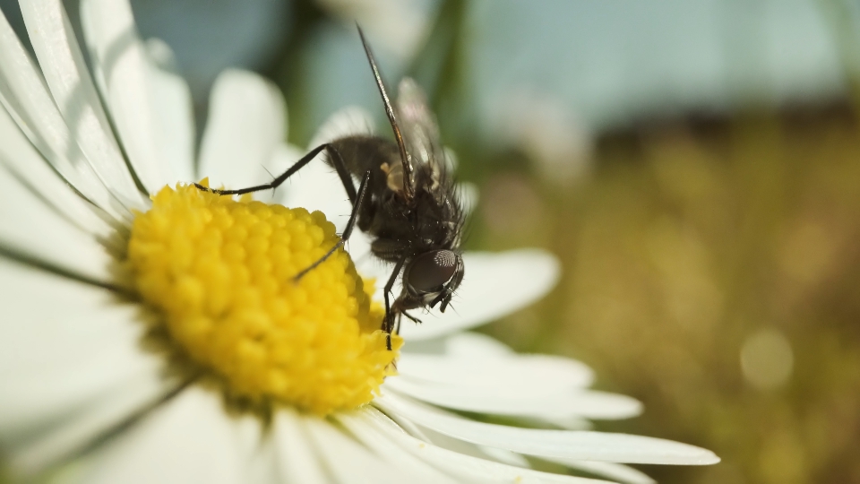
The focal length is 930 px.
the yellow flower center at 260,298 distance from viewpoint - 2.7 cm
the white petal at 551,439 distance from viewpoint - 2.9 cm
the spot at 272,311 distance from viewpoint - 2.7 cm
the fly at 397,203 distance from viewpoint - 3.3 cm
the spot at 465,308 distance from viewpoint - 3.7 cm
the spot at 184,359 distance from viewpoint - 2.6 cm
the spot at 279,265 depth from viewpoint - 2.8 cm
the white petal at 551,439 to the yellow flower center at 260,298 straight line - 1.0 cm
